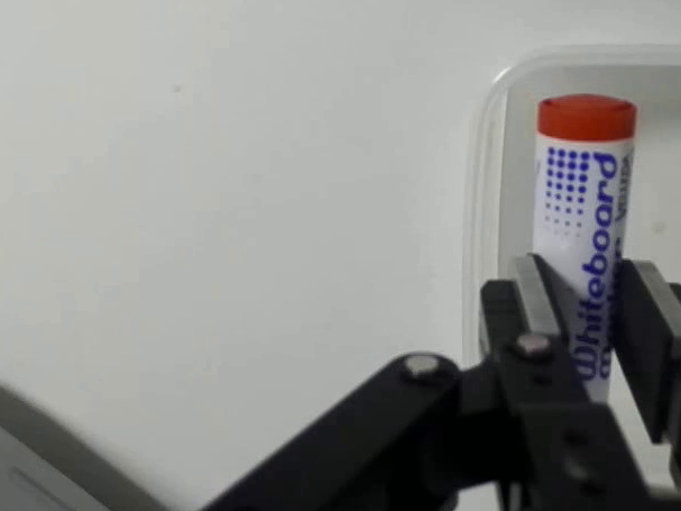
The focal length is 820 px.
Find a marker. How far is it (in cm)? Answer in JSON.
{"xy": [586, 121], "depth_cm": 15.9}
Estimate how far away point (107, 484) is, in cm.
38.6
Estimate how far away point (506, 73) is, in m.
0.307
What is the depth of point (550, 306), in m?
0.148
